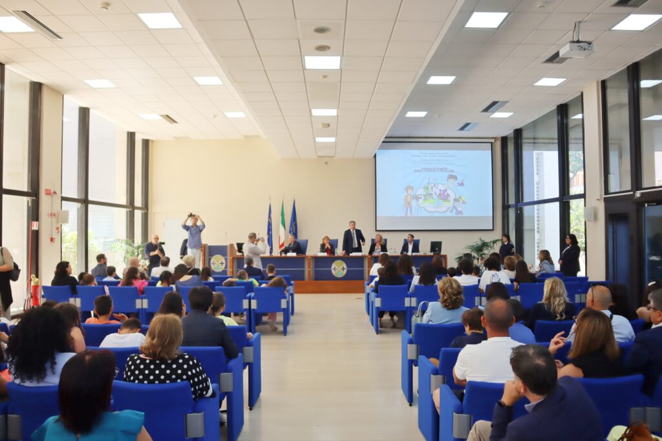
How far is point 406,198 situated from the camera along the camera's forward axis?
16016 mm

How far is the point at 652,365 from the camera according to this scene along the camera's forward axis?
2.94 m

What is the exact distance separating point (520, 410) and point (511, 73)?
330 inches

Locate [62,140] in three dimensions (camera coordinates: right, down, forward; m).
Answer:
(-6.14, -1.83, 11.29)

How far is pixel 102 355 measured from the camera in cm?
181

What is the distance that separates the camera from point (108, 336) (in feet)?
11.6

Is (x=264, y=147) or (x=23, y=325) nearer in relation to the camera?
(x=23, y=325)

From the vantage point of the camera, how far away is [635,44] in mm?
8141

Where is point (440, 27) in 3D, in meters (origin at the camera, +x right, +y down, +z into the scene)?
(1.41, -2.49, 6.37)

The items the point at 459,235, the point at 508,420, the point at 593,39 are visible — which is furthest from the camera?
the point at 459,235

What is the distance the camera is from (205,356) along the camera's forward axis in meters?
3.38

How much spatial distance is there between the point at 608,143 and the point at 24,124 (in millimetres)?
11981

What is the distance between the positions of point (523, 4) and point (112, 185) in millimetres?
12041

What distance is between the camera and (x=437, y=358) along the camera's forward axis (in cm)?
432

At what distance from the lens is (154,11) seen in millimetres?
6867

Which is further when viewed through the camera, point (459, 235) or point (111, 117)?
point (459, 235)

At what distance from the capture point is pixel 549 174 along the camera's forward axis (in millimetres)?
13414

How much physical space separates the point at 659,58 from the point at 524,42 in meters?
2.67

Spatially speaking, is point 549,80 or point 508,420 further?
point 549,80

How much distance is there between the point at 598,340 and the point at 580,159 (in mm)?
10220

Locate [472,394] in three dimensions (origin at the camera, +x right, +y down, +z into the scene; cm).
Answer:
(75, 92, 261)

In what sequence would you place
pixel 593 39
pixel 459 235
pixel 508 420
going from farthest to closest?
pixel 459 235
pixel 593 39
pixel 508 420

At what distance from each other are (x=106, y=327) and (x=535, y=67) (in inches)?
337
